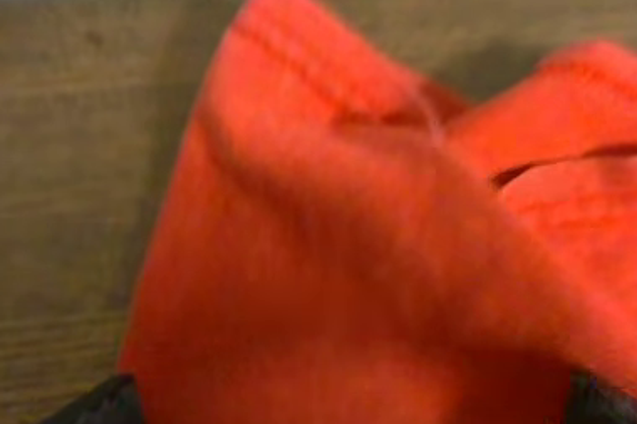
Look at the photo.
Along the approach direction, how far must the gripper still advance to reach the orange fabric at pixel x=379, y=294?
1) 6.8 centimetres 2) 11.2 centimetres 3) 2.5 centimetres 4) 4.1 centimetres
3
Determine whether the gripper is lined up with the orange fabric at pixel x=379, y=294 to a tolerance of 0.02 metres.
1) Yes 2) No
1
